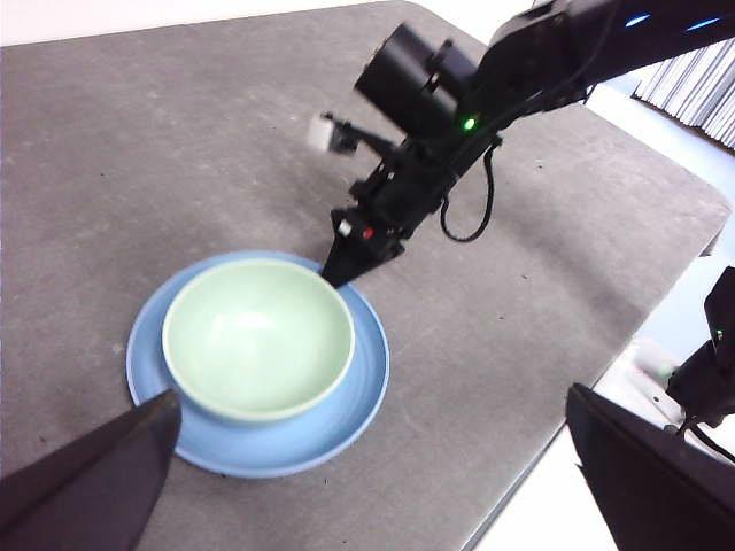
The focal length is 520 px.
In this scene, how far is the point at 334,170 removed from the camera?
0.655m

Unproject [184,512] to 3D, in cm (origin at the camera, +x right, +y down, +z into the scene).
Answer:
(-12.8, 15.8, 35.1)

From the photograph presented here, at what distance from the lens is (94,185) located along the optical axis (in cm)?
53.6

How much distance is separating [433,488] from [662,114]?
342.5 cm

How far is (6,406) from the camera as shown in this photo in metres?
0.369

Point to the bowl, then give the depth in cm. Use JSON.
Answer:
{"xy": [258, 334], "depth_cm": 43.8}

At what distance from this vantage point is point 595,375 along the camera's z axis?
20.77 inches

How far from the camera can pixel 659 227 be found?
754mm

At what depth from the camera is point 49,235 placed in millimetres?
480

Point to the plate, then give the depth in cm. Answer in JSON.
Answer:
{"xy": [343, 402], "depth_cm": 42.0}

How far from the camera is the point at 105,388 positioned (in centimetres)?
39.5

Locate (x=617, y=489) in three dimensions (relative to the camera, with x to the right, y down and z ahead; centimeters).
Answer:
(4.6, 4.1, 9.9)

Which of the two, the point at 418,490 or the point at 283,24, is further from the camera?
the point at 283,24

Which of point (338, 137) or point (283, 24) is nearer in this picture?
point (338, 137)

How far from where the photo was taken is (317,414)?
408 millimetres

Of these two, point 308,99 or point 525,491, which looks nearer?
point 525,491

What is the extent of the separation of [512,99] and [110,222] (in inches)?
15.23

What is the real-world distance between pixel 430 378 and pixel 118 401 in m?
0.255

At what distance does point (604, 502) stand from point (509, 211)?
0.612m
